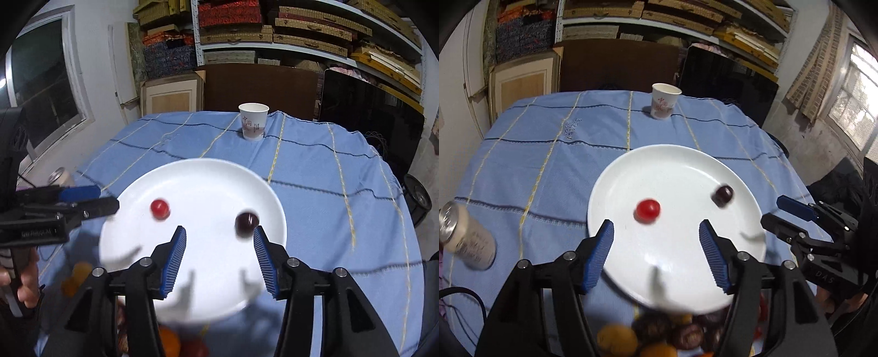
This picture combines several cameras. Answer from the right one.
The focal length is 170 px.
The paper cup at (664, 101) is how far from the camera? 14.7 in
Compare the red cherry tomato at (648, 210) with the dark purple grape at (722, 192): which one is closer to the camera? the red cherry tomato
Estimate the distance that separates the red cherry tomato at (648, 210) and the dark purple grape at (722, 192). 5.0 in
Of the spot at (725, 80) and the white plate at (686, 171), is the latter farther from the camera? no
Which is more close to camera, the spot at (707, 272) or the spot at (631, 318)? the spot at (631, 318)
